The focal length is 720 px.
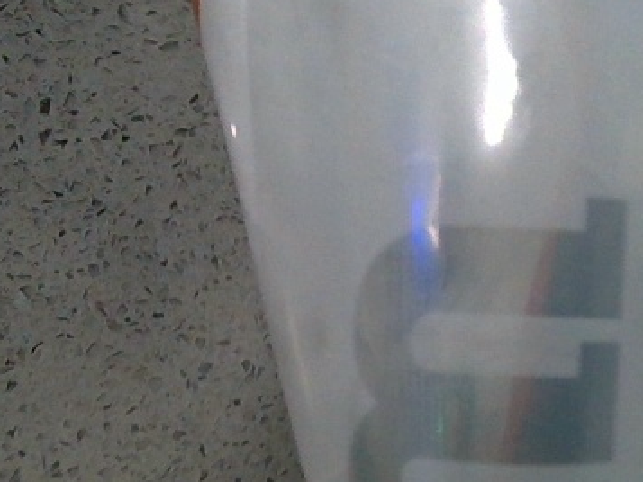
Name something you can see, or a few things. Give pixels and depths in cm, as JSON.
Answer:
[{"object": "can", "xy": [485, 308], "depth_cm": 6.1}]

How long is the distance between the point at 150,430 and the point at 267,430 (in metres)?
0.030

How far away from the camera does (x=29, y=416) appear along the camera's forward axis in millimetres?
140

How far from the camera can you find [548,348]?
0.061 m

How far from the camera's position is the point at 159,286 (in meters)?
0.154

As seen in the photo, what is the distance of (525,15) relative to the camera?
0.064m

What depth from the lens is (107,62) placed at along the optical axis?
14.4 centimetres

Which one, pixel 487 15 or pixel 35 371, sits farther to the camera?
pixel 35 371

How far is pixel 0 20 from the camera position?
0.132m

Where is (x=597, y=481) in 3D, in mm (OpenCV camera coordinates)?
(24, 21, 61)

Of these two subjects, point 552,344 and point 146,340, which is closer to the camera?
point 552,344

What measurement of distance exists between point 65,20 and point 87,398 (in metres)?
0.074

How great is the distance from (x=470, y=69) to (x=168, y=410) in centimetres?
11.7

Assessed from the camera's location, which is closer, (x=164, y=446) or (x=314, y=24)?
(x=314, y=24)

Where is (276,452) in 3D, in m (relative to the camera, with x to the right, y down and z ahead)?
(-0.011, 0.052, 0.175)

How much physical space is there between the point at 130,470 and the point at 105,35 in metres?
0.091

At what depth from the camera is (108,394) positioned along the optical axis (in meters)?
0.150

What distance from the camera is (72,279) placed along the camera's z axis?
0.469 feet
